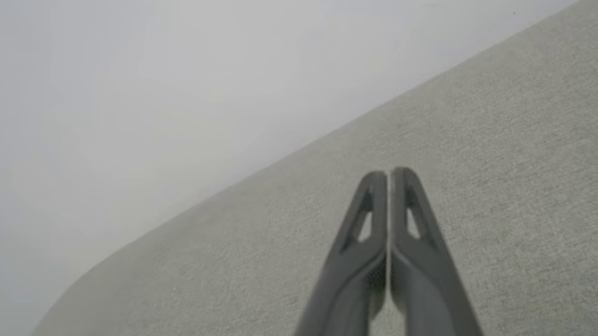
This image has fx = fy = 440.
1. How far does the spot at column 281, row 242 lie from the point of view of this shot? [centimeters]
38.0
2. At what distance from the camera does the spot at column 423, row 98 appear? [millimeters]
396
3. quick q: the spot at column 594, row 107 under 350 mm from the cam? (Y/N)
Y
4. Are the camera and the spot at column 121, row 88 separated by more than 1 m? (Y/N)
N
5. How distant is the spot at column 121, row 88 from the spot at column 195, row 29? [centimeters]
13.2
